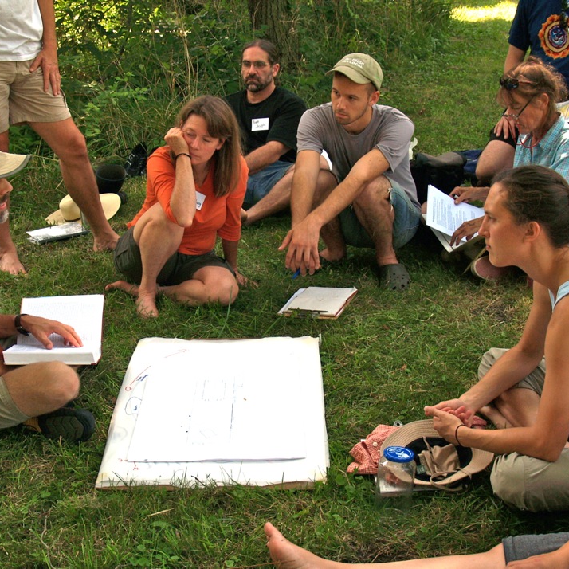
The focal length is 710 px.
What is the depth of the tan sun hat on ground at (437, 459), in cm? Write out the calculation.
Endpoints: (389, 435), (469, 480)
Actual span ≈ 32.1 cm
Apparent span = sqrt((469 - 389)^2 + (480 - 435)^2) = 92 px
Distance from the camera = focal length * actual span / apparent span = 710 * 32.1 / 92 = 247.7 cm
